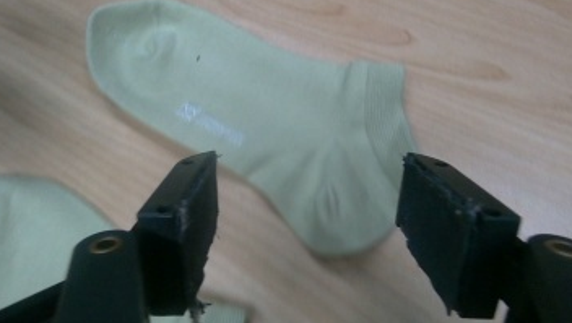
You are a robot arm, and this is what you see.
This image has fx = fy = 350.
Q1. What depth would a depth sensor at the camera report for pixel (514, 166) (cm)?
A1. 16.5

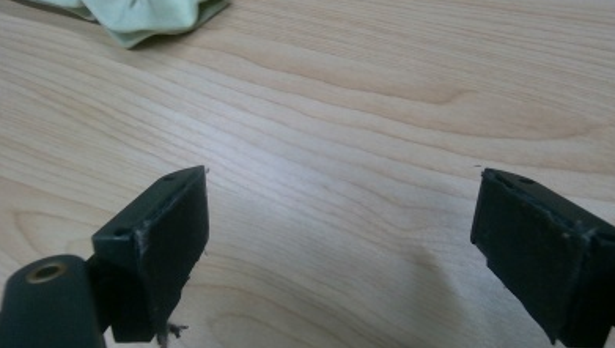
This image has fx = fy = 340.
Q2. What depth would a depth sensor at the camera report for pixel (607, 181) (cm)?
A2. 12.8

